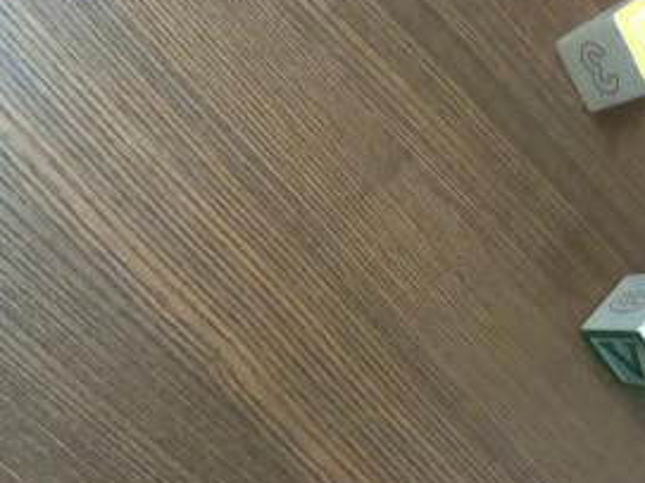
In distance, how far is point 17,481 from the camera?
211 mm

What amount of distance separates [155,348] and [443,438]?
10.4 cm

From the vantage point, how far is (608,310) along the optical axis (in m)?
0.287

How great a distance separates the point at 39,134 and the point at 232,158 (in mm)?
59

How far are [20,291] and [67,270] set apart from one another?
1.5 cm

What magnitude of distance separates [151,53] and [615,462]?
0.220 metres

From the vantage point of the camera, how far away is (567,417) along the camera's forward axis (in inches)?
11.20

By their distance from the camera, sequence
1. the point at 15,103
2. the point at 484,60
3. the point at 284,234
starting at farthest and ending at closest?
1. the point at 484,60
2. the point at 284,234
3. the point at 15,103

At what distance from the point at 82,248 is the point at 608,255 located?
193mm

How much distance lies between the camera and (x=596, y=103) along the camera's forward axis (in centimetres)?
29.7

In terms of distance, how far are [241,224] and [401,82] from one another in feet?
0.253

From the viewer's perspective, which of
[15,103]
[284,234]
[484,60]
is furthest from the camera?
[484,60]

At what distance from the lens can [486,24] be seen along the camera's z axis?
28.7cm

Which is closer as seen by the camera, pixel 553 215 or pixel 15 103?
pixel 15 103

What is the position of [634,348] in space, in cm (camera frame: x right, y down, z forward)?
(10.7, 3.7, 27.2)

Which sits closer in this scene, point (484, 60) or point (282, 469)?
point (282, 469)

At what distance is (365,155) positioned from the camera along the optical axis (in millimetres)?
263

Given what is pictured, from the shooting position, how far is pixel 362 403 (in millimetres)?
254

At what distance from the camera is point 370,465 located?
253 mm

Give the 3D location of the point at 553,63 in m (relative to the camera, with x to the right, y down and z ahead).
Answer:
(0.085, -0.066, 0.298)

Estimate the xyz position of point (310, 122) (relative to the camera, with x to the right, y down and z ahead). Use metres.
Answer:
(-0.004, -0.039, 0.257)

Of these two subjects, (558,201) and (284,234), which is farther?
(558,201)

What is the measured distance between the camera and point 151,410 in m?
0.227
